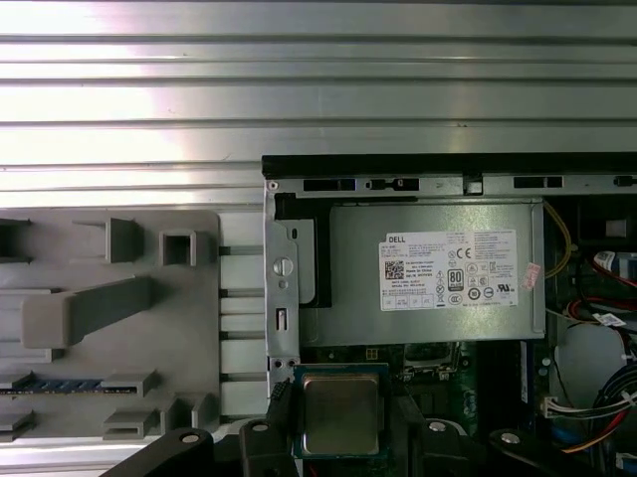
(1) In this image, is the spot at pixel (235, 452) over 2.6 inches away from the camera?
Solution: Yep
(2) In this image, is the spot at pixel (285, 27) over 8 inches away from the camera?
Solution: Yep
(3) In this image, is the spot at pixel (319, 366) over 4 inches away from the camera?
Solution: Yep
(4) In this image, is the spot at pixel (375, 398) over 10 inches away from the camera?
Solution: Nope
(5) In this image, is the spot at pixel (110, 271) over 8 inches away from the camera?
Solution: Yep
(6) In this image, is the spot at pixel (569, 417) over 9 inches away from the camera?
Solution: Yep
